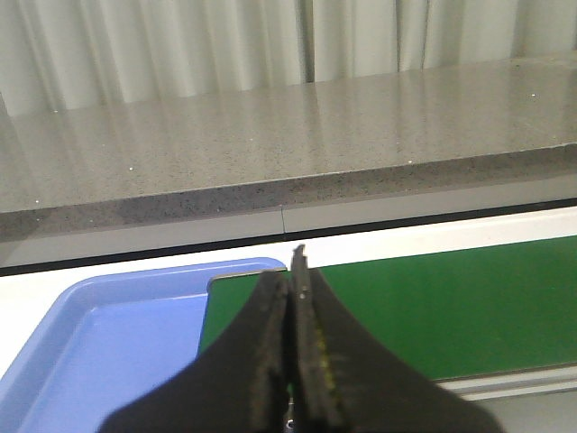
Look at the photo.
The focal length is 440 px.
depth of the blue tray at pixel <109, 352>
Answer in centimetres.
43.8 cm

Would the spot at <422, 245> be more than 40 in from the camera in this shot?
no

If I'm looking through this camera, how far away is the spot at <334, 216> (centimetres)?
58.7 cm

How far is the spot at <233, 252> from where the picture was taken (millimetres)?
585 mm

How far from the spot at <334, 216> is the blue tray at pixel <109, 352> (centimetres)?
30.6 cm

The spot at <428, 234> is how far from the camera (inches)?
22.9 in

